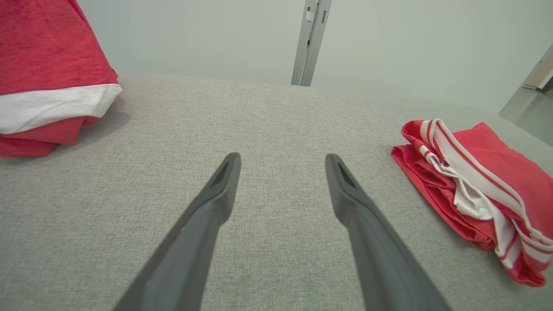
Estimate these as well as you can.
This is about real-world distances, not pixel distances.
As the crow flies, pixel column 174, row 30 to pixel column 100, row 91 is 52 centimetres.
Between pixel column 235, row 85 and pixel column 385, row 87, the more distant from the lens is pixel column 385, row 87.
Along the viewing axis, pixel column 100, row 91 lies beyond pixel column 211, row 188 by 15 centimetres.
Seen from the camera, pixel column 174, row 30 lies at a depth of 64 centimetres.
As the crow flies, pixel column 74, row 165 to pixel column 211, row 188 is 22 centimetres.
